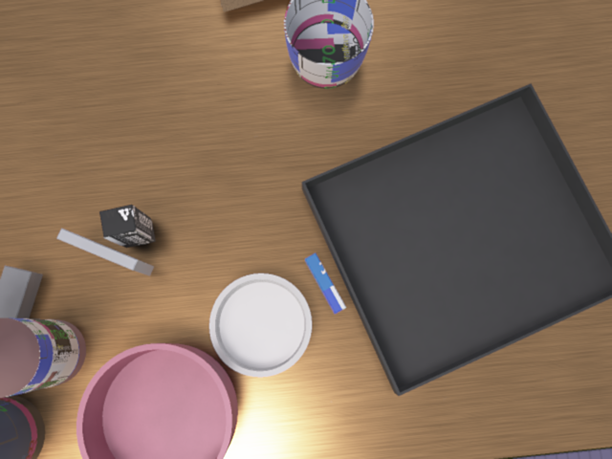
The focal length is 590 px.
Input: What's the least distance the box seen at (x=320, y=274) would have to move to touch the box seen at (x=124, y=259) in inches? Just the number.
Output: 5.1
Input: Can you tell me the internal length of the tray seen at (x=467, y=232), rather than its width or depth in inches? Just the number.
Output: 8.4
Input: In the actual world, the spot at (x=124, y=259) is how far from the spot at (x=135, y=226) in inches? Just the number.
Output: 1.1
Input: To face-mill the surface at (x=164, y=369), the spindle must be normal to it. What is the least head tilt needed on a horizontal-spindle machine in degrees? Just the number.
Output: 90
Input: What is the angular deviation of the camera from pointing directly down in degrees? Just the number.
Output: 10
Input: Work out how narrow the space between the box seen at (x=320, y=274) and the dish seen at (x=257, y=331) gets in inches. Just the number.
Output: 0.6
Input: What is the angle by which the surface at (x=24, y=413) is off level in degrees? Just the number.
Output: 90
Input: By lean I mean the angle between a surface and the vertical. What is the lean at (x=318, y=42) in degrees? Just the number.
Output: 90
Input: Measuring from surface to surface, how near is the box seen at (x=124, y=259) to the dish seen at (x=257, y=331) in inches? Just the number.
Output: 2.5
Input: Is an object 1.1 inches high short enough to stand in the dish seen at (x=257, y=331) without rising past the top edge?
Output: Nope.
